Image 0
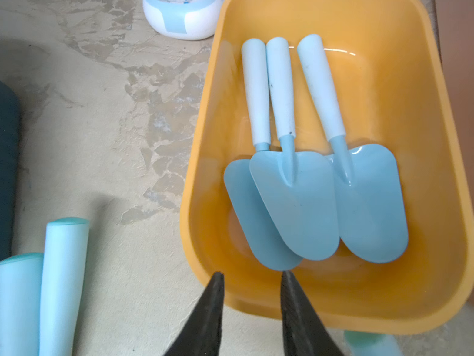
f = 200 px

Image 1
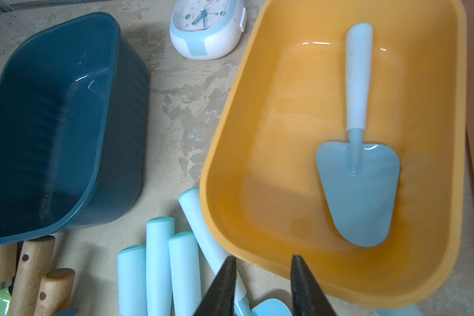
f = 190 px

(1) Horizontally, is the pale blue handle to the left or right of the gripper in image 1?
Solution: right
